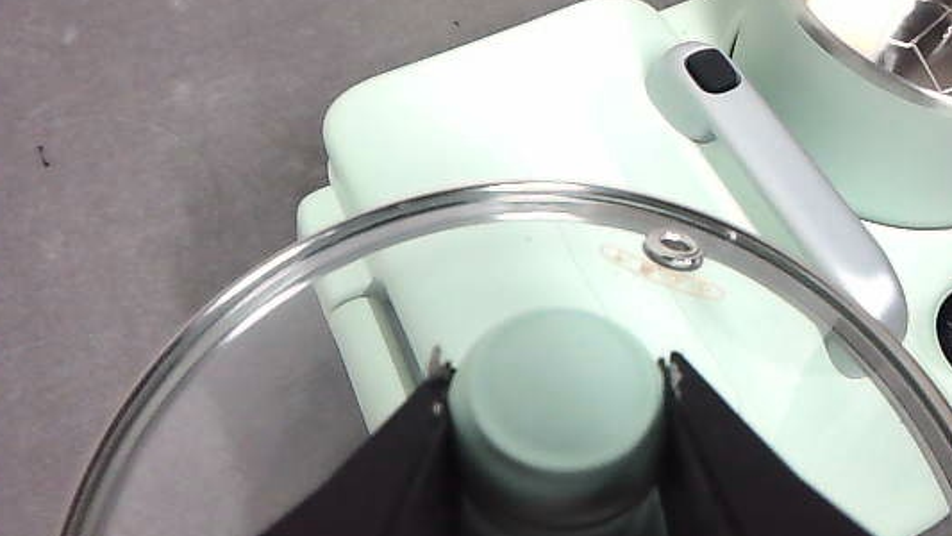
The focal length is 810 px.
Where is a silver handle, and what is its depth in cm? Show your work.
Location: (695, 84)
Endpoints: (664, 55), (904, 297)
Size in pixels = √((904 - 664)² + (297 - 55)²) = 341 px
Actual size ≈ 12.8 cm
Depth = focal length · actual size / size in pixels = 810 · 12.8 / 341 = 30.4 cm
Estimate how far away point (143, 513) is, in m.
0.141
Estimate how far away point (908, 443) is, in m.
0.170
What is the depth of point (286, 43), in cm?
47.5
